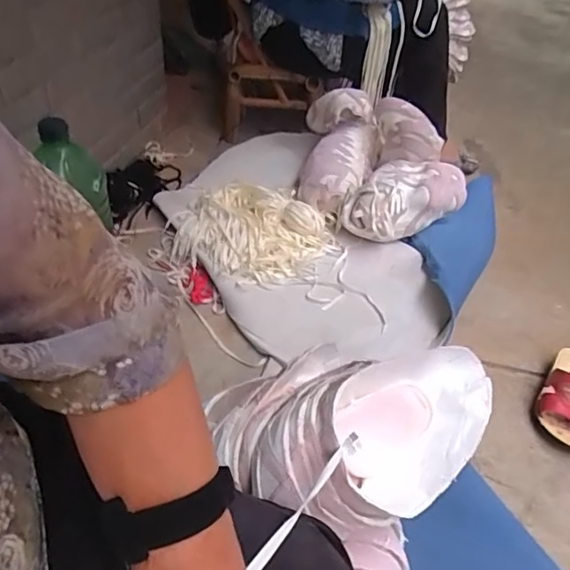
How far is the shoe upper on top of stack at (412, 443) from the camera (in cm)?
56.9
